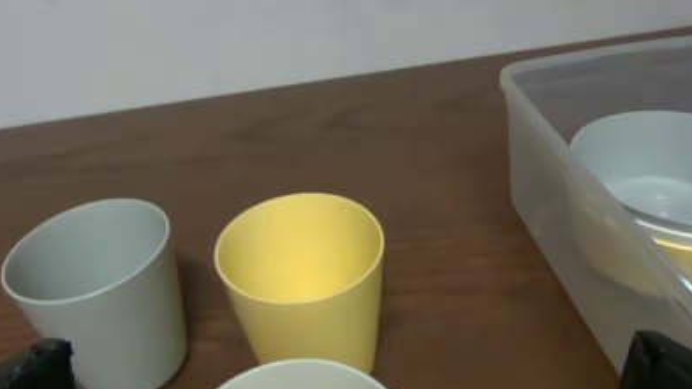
- Along the approach direction, how far is the yellow cup @ [300, 249] past the fingertips?
- 179 millimeters
- Along the approach direction, how far is the pale round plastic cup @ [88, 273] past the fingertips?
- 178 millimeters
- L/R offset to the yellow cup @ [300, 249] from the tips?
- 19 millimeters left
- Could you tell me how far to the left or right the pale round plastic cup @ [88, 273] is from the fingers?
- 133 millimeters left
